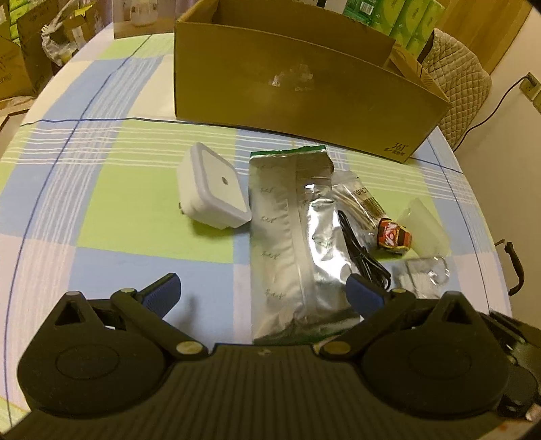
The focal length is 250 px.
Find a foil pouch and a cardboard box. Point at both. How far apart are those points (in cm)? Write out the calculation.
Foil pouch: at (299, 259), depth ≈ 18.7 cm
Cardboard box: at (282, 66), depth ≈ 22.1 cm
Offset in the image plane ≈ 18.1 cm
Depth offset = 22.1 - 18.7 = 3.4 cm
Straight-line distance = √(offset in the image plane² + depth offset²) = √(18.1² + 3.4²) = 18.4 cm
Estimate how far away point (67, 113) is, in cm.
25.3
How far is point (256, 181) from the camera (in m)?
0.219
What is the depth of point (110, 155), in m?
0.239
